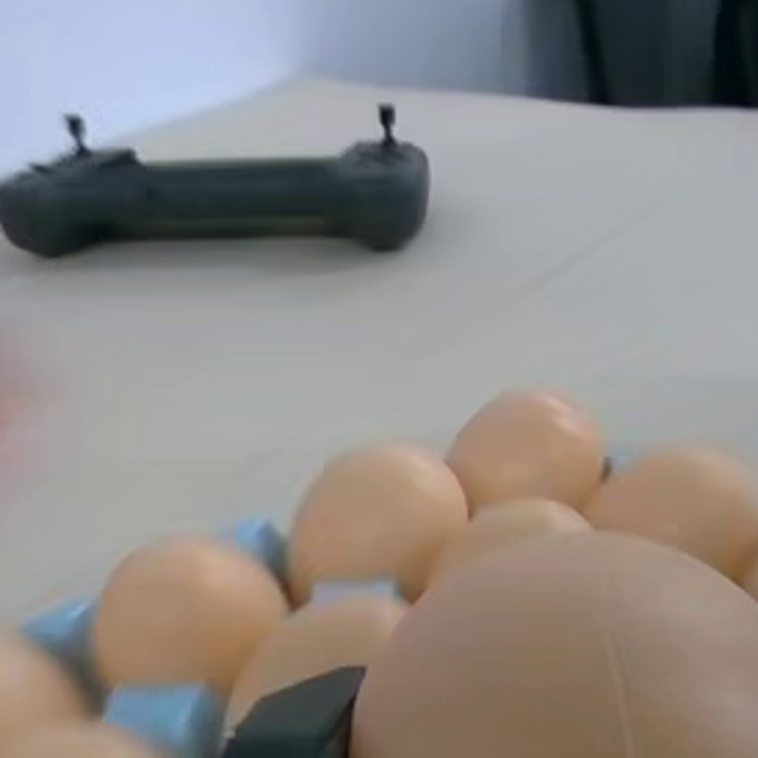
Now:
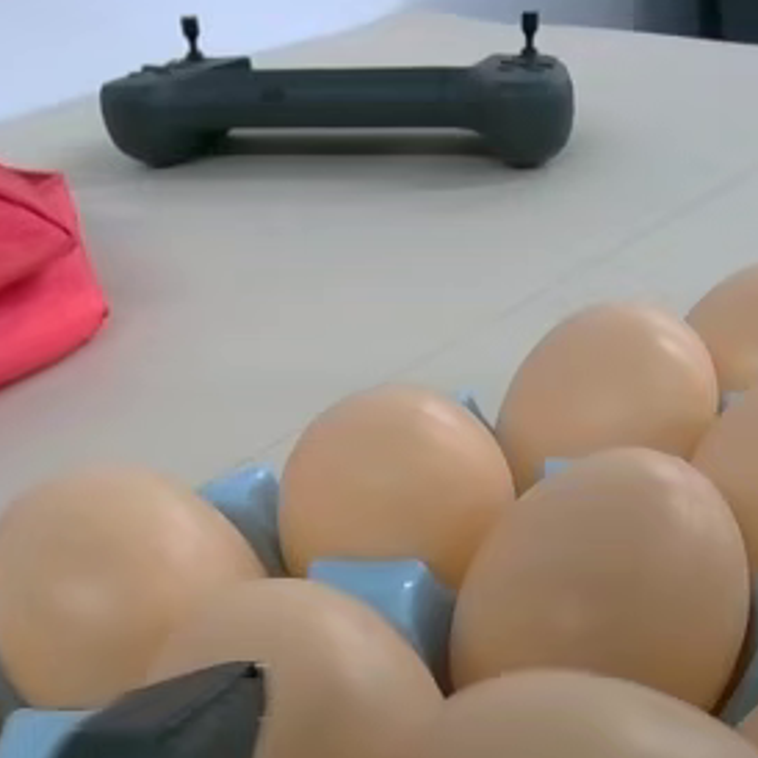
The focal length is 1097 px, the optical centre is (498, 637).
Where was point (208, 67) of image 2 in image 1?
[94, 164]
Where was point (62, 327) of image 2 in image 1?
out of view
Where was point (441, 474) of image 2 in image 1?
[218, 610]
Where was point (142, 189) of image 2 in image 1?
[31, 282]
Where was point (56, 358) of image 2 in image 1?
out of view
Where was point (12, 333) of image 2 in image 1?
out of view
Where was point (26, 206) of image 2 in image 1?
out of view
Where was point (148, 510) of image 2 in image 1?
out of view
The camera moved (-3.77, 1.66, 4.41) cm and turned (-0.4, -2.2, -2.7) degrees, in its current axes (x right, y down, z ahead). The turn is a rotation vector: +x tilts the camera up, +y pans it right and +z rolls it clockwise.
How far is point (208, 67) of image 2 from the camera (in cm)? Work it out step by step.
In image 1: (94, 164)
Lens distortion: too large to triangulate
Depth ~ 49.9 cm
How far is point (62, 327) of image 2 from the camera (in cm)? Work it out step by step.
In image 1: out of view, so can't triangulate
Depth ~ 33.3 cm
